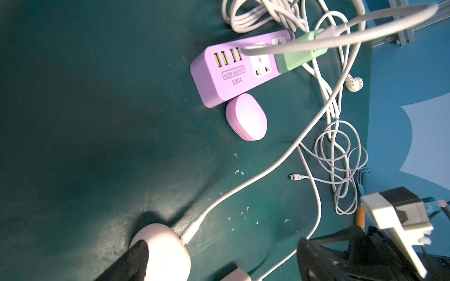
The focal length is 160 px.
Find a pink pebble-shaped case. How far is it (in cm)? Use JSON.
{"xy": [160, 250], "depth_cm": 12.9}
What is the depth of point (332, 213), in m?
0.39
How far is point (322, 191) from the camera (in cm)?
35.6
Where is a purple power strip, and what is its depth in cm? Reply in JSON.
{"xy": [226, 75], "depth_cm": 15.7}
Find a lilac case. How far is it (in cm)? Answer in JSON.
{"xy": [245, 116], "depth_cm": 18.3}
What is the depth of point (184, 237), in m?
0.15
